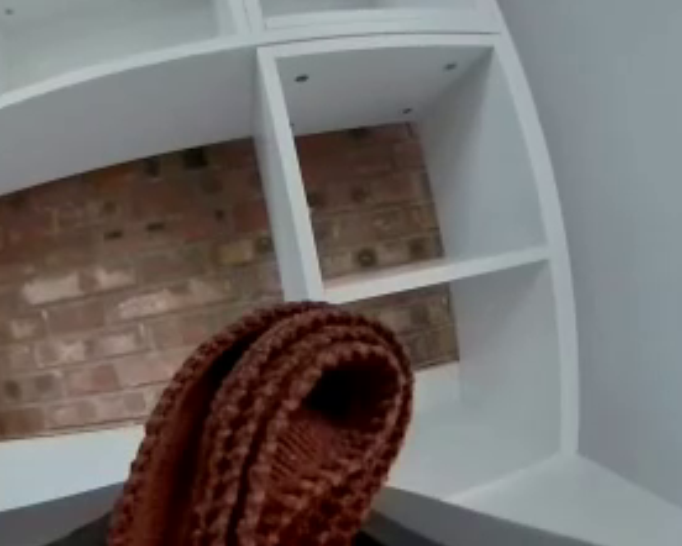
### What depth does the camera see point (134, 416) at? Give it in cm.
57.0

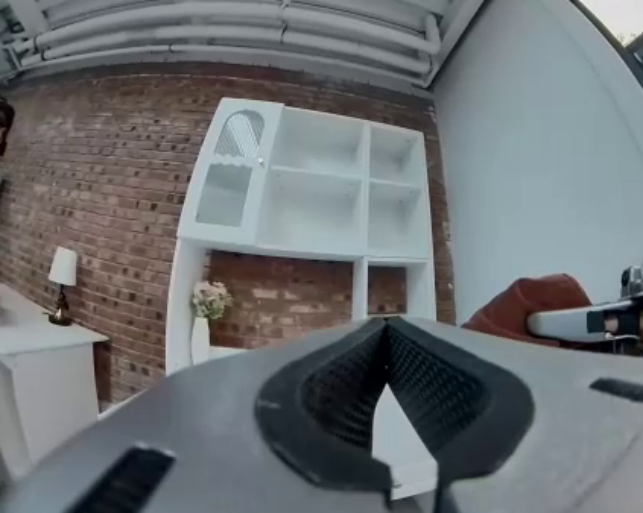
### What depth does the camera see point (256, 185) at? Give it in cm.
87.5

